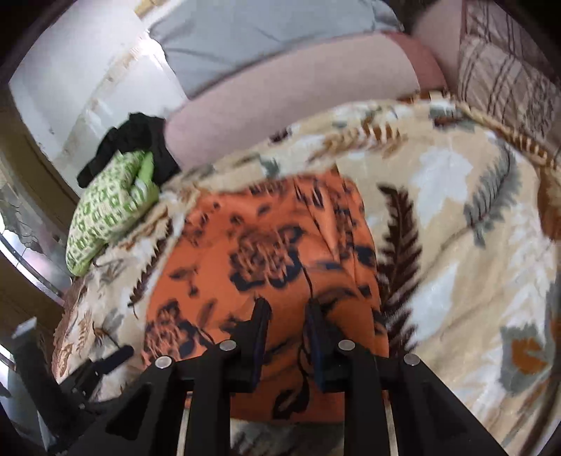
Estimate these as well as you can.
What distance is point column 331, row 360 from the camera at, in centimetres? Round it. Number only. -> 7
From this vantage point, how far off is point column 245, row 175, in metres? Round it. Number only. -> 0.38
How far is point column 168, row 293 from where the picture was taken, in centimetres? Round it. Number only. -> 19
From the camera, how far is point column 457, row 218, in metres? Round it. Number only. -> 0.16
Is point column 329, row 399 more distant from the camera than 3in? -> yes
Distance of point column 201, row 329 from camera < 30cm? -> yes
